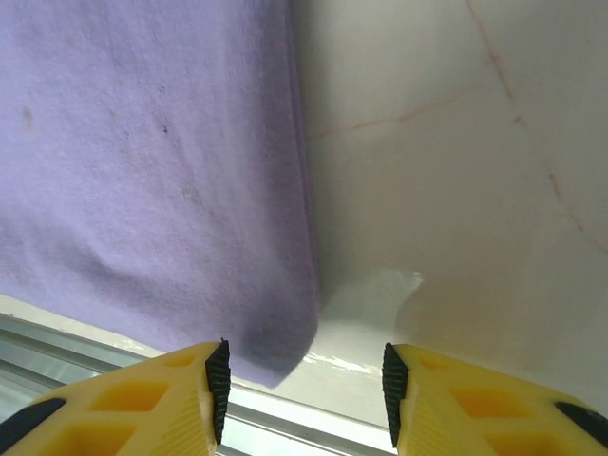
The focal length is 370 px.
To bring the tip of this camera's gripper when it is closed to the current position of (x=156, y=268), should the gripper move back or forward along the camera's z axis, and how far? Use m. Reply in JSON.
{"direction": "forward", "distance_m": 0.026}

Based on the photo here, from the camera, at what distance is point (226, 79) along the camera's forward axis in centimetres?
8.6

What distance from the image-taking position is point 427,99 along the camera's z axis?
0.07 metres

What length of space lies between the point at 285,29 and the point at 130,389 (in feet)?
0.25

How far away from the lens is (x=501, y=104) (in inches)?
2.60

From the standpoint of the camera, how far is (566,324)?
7.7cm

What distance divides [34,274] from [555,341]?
0.619 feet

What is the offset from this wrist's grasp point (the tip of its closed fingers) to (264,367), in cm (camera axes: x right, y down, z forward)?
(-1.3, 1.1, 2.6)

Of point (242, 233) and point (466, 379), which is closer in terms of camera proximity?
point (466, 379)

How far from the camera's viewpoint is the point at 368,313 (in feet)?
0.32

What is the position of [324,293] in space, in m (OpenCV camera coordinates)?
(0.006, 0.018, 0.101)

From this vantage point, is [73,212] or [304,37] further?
[73,212]

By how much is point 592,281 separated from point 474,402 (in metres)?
0.03

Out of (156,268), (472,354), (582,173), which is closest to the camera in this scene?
(582,173)

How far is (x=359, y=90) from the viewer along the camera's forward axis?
0.07 metres

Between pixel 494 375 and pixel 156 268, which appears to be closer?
pixel 494 375

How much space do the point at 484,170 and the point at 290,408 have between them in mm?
98

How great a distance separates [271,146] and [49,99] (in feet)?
0.25

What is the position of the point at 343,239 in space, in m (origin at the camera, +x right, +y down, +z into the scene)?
(0.010, 0.003, 0.091)

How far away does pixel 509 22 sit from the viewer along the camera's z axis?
0.199 ft

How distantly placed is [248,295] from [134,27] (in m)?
0.07

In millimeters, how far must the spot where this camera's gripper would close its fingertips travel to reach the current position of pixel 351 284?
22

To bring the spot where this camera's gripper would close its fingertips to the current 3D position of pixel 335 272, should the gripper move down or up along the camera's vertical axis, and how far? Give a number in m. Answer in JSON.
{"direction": "up", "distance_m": 0.022}

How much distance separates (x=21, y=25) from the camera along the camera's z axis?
10.5cm

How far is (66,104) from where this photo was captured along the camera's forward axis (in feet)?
0.36

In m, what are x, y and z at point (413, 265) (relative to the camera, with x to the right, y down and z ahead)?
(0.026, 0.009, 0.086)

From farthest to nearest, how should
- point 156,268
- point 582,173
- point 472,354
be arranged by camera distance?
point 156,268
point 472,354
point 582,173
